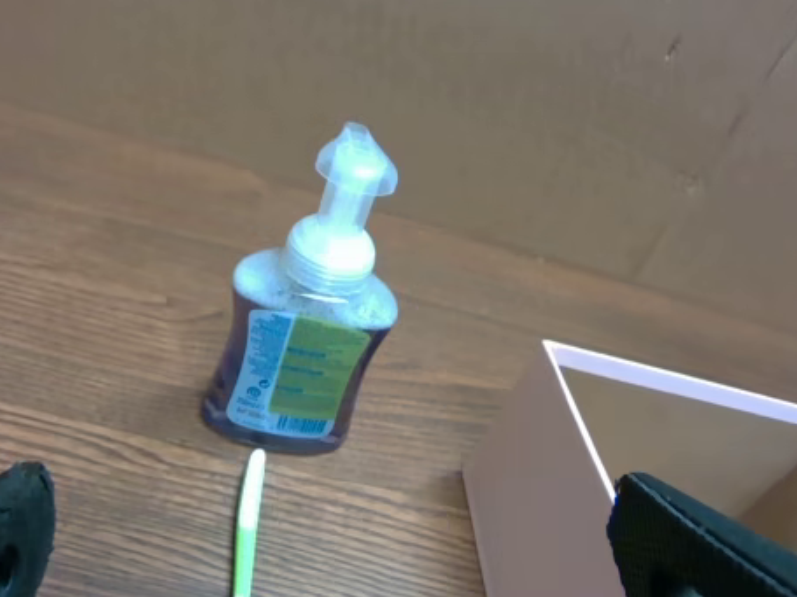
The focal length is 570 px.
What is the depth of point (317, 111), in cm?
56.4
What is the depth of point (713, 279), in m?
0.65
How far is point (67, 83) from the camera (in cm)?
56.0
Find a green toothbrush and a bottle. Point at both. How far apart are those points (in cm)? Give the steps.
Green toothbrush: at (254, 471), depth ≈ 28.4 cm
Bottle: at (312, 300), depth ≈ 25.6 cm
Gap across the image ≈ 9.1 cm
Depth gap = 28.4 - 25.6 = 2.8 cm
Straight-line distance = √(gap across the image² + depth gap²) = √(9.1² + 2.8²) = 9.5 cm
